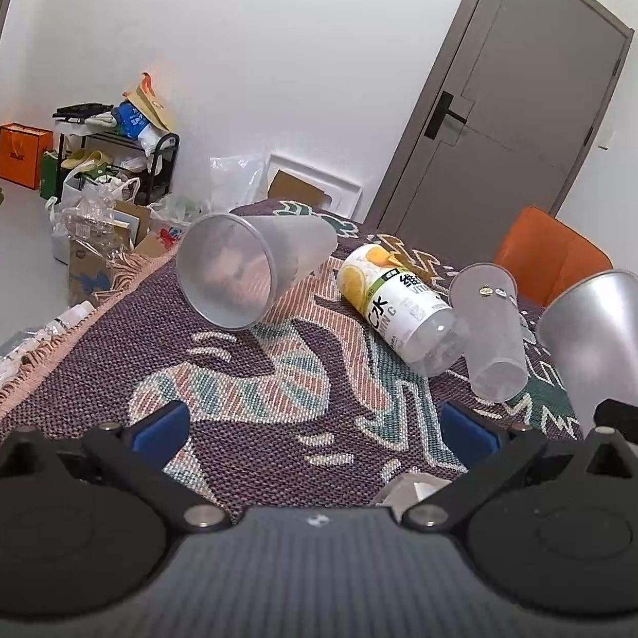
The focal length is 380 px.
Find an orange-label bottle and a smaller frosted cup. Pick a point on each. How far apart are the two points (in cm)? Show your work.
Orange-label bottle: pixel (398, 309), depth ≈ 30.3 cm
Smaller frosted cup: pixel (491, 340), depth ≈ 32.5 cm
Gap across the image ≈ 9.8 cm
Depth gap = 32.5 - 30.3 = 2.2 cm
Straight-line distance = √(gap across the image² + depth gap²) = √(9.8² + 2.2²) = 10.0 cm
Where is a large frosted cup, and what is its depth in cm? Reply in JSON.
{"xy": [249, 273], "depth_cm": 25.4}
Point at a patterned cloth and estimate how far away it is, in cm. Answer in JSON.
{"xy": [269, 391], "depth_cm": 24.6}
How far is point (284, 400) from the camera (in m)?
0.243
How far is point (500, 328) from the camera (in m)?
0.331
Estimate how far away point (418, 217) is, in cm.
170.3
